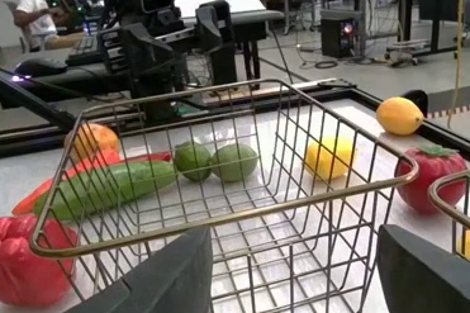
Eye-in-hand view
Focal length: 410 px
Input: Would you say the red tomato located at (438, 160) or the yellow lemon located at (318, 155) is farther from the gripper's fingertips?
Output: yellow lemon
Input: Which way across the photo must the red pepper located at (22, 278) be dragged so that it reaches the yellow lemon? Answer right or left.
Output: right
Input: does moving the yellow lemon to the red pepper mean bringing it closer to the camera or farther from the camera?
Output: closer
